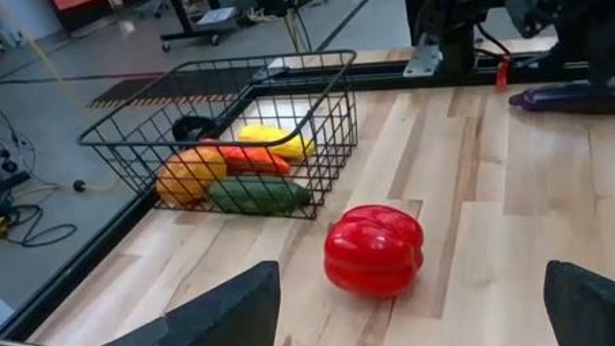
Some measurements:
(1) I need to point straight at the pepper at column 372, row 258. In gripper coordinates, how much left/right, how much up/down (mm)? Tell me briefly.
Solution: Move the gripper 13 mm left and 112 mm down.
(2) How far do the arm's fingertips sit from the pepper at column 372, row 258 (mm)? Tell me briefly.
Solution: Approximately 255 mm.
